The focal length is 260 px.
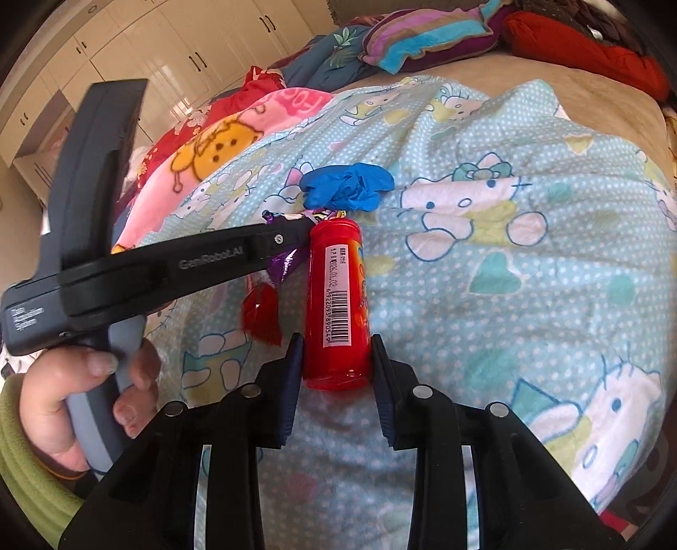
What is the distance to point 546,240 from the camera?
11.2 centimetres

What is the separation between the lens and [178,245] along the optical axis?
0.073 meters

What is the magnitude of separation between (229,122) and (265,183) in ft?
0.852

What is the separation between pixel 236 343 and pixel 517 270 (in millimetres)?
179

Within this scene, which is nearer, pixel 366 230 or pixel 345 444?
pixel 345 444

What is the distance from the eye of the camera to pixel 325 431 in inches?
4.15

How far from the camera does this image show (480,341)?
9.8 cm

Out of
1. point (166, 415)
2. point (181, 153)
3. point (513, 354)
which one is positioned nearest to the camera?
point (166, 415)

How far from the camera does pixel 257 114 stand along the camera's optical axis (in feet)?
1.314

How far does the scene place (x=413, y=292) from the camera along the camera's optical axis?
0.131m

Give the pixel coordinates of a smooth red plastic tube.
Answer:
[337, 296]

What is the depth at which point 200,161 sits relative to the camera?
41.4 centimetres

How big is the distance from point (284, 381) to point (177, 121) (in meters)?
2.750

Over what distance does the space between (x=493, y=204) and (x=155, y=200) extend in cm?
56.6

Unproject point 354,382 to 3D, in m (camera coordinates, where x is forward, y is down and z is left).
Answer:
(0.108, 0.046, -0.008)

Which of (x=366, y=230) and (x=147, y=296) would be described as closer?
(x=147, y=296)

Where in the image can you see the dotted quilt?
[507,275]

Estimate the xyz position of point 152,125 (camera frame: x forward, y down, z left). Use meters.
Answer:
(1.660, -1.435, 1.739)

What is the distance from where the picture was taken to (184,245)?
75mm
